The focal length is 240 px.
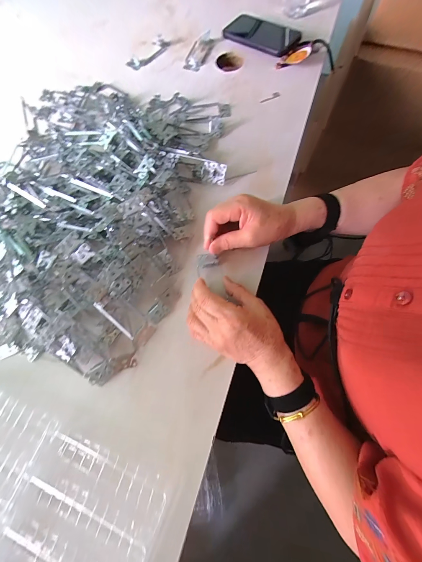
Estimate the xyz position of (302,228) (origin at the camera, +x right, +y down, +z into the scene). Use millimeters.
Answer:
(133, -77, 353)

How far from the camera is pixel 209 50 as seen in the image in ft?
1.725

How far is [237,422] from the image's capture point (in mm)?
507

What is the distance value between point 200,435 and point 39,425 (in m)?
0.216

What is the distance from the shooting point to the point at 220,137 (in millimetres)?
462

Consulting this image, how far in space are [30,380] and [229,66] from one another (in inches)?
27.85

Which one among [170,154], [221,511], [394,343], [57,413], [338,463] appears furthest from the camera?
[221,511]

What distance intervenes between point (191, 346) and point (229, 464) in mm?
849

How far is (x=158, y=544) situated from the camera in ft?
0.860

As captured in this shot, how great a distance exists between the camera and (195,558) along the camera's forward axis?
0.877m

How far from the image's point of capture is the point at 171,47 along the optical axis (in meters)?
0.523

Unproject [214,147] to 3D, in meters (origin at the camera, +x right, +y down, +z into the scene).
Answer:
(0.006, -0.249, 0.449)

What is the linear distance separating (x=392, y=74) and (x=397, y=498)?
0.786 m

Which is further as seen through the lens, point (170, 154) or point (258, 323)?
point (170, 154)

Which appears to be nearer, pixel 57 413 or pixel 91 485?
pixel 91 485

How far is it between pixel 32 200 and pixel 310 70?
1.900 ft

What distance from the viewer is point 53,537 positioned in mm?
283

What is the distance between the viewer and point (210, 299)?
11.75 inches

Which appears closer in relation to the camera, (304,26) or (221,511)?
(304,26)

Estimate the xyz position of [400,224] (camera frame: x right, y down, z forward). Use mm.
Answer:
(194, -58, 247)

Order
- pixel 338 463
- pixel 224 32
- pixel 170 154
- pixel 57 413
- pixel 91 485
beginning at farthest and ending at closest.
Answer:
pixel 224 32
pixel 170 154
pixel 57 413
pixel 91 485
pixel 338 463

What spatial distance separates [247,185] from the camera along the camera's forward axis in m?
0.431

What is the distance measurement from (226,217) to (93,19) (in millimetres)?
621
